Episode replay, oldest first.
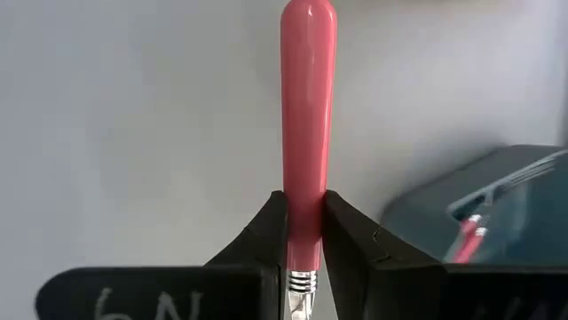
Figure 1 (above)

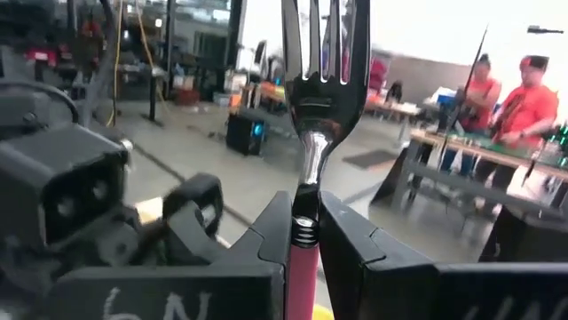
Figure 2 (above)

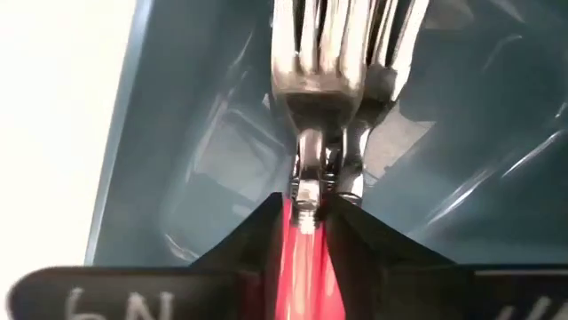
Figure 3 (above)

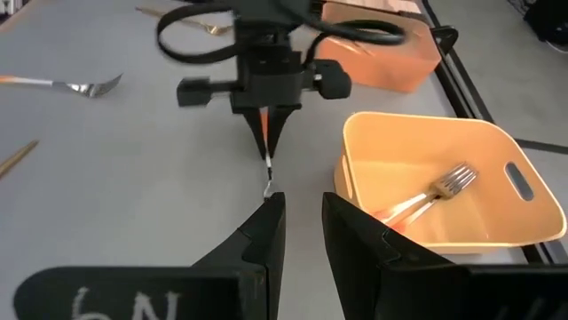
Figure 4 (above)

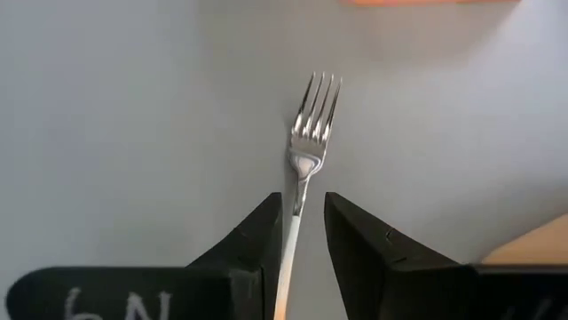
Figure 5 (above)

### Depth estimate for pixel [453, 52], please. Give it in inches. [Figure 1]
~9.2 in.

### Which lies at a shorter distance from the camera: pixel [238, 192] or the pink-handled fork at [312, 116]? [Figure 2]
The pink-handled fork at [312, 116].

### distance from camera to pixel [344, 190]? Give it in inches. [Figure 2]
~123.1 in.

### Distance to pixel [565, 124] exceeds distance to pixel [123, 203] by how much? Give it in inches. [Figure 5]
~2.3 in.

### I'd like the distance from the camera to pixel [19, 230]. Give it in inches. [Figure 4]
~10.4 in.

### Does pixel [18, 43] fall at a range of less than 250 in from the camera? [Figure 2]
Yep.

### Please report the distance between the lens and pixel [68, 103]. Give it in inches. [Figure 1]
~6.2 in.

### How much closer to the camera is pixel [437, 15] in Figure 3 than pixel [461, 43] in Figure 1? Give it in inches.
5.6 in.

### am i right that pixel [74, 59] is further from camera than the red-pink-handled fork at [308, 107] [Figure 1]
Yep.

